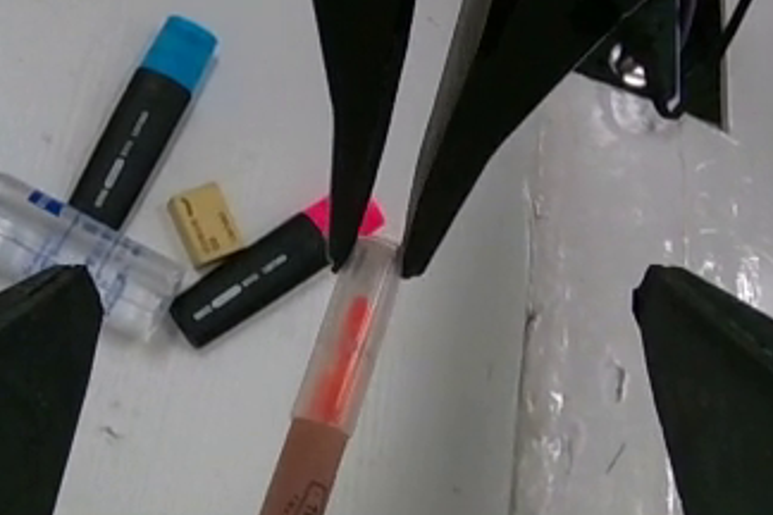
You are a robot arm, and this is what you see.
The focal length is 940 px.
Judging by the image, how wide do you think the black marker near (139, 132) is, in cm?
It's about 2.6 centimetres across.
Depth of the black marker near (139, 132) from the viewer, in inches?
The black marker near (139, 132) sits about 15.8 inches away.
